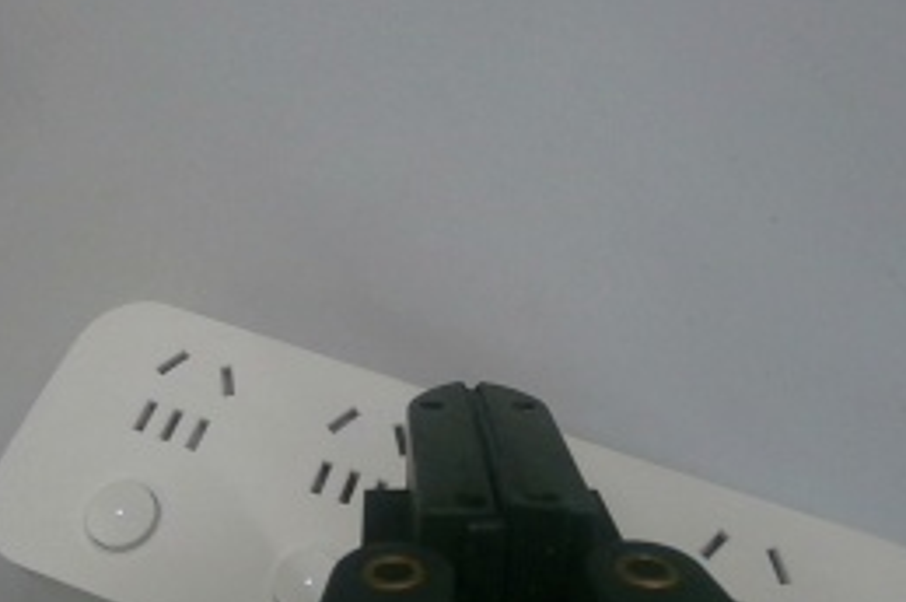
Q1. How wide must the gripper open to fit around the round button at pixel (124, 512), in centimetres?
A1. Maybe 1.5cm.

